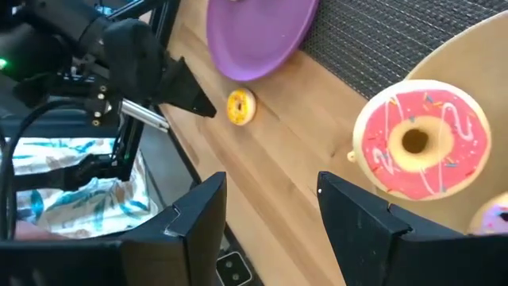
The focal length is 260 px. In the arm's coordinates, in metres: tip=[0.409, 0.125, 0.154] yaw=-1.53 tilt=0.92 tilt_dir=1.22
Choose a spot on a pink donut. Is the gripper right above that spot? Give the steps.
Pink donut: pixel (421, 143)
Spot straight below the gripper: (388, 165)
Error right in the image ≈ 0.015 m
Error up in the image ≈ 0.015 m
Image right, in the arm's axes = (cos(yaw), sin(yaw)) = (cos(-1.53), sin(-1.53)) = (0.041, -0.999)
Image up, in the arm's axes = (-sin(yaw), cos(yaw)) = (0.999, 0.041)
Move = error right · image right + error up · image up = 0.015 · (0.041, -0.999) + 0.015 · (0.999, 0.041) = (0.016, -0.014) m
Target = tip + move = (0.409, 0.125) + (0.016, -0.014) = (0.425, 0.111) m
Distance to move = √(0.016² + (-0.014)²) = 0.021 m
Lined up (within 0.02 m)? 0.021 ≥ 0.02, so no
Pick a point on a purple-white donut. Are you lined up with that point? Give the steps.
Purple-white donut: pixel (494, 216)
Spot straight below the gripper: (388, 165)
Error right in the image ≈ 0.051 m
Error up in the image ≈ -0.028 m
Image right, in the arm's axes = (cos(yaw), sin(yaw)) = (cos(-1.53), sin(-1.53)) = (0.041, -0.999)
Image up, in the arm's axes = (-sin(yaw), cos(yaw)) = (0.999, 0.041)
Move = error right · image right + error up · image up = 0.051 · (0.041, -0.999) + (-0.028) · (0.999, 0.041) = (-0.026, -0.052) m
Target = tip + move = (0.409, 0.125) + (-0.026, -0.052) = (0.383, 0.073) m
Distance to move = √((-0.026)² + (-0.052)²) = 0.058 m
Lined up (within 0.02 m)? 0.058 ≥ 0.02, so no
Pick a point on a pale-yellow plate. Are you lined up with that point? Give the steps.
Pale-yellow plate: pixel (468, 48)
Spot straight below the gripper: (388, 165)
Error right in the image ≈ 0.033 m
Error up in the image ≈ 0.079 m
Image right, in the arm's axes = (cos(yaw), sin(yaw)) = (cos(-1.53), sin(-1.53)) = (0.041, -0.999)
Image up, in the arm's axes = (-sin(yaw), cos(yaw)) = (0.999, 0.041)
Move = error right · image right + error up · image up = 0.033 · (0.041, -0.999) + 0.079 · (0.999, 0.041) = (0.080, -0.030) m
Target = tip + move = (0.409, 0.125) + (0.080, -0.030) = (0.489, 0.095) m
Distance to move = √(0.080² + (-0.030)²) = 0.085 m
Lined up (within 0.02 m)? 0.085 ≥ 0.02, so no
